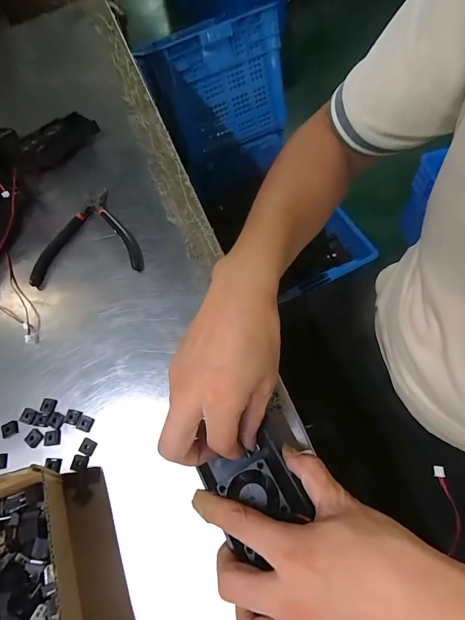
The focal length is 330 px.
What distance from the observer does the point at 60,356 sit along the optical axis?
350 millimetres

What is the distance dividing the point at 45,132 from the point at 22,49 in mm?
396

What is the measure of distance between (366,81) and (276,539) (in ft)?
1.177

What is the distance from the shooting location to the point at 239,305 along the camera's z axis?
0.728ft

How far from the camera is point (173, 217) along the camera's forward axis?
16.00 inches

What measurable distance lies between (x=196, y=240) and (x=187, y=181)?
0.311 feet

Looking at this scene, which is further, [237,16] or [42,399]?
[237,16]

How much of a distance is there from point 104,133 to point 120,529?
0.511 m

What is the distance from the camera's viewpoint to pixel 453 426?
1.160 ft

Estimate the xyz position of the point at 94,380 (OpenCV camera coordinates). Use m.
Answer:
(-0.139, 0.071, 0.332)

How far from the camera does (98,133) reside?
1.623ft

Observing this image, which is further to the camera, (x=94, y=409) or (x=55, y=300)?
(x=55, y=300)

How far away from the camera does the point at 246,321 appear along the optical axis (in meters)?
0.219

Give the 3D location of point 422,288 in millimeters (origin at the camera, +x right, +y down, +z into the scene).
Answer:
(201, -23, 350)

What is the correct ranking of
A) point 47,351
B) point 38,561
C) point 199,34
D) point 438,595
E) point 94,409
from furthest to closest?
point 199,34 → point 47,351 → point 94,409 → point 38,561 → point 438,595

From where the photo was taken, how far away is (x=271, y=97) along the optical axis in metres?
1.057

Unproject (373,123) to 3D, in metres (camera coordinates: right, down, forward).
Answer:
(0.122, -0.161, 0.285)

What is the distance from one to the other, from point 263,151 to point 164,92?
1.199 feet

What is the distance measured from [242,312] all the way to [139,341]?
0.534ft

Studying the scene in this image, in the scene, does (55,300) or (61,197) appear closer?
(55,300)

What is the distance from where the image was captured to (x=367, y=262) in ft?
2.869

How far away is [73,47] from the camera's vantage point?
2.214ft

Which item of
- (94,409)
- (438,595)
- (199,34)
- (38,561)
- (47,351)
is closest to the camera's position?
(438,595)
